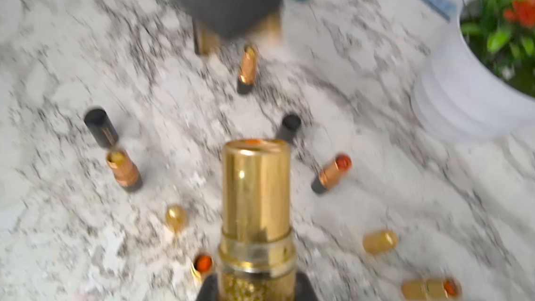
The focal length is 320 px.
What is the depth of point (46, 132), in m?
0.320
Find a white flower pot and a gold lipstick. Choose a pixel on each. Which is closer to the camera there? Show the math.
White flower pot: pixel (466, 107), depth ≈ 31.0 cm
Gold lipstick: pixel (256, 252), depth ≈ 7.1 cm
Comparison: 7.1 < 31.0
Answer: gold lipstick
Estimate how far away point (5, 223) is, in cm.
27.6
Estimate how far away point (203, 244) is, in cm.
28.9
